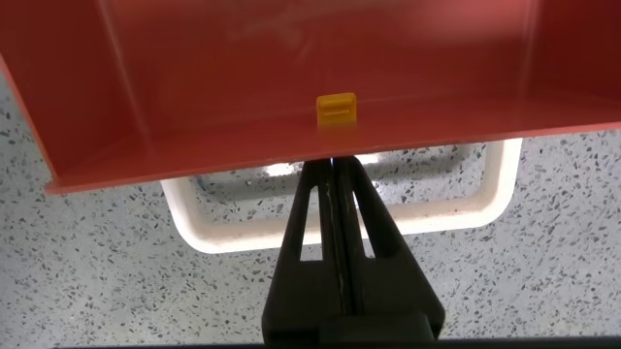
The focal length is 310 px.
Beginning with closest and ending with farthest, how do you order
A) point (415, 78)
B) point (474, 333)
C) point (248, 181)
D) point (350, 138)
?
point (350, 138)
point (415, 78)
point (248, 181)
point (474, 333)

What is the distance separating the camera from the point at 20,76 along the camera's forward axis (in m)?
0.093

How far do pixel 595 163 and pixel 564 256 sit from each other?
61 mm

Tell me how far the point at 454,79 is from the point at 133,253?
7.95 inches

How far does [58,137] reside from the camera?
104 millimetres

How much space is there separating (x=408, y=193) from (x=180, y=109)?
0.418ft

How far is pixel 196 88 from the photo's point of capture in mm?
149

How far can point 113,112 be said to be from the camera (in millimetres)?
135

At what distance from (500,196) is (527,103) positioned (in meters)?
0.039

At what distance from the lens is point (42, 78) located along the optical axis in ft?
0.329

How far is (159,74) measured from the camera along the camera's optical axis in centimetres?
14.6

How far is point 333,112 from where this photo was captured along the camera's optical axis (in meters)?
0.117

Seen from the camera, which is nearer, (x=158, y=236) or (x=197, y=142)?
(x=197, y=142)

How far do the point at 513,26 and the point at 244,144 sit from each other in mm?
133

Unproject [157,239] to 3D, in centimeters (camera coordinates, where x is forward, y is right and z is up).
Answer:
(18.4, -8.7, -3.9)

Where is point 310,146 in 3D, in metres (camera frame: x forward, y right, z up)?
(0.096, 0.002, 0.008)

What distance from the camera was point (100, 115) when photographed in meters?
0.126

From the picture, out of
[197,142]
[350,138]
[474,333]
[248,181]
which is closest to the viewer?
[350,138]

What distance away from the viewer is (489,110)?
0.115 m

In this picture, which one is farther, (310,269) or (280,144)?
(280,144)

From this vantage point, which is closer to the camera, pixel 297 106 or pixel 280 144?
pixel 280 144

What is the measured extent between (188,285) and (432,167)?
163 mm

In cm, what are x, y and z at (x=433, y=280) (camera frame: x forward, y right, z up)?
(19.8, 8.2, -6.8)
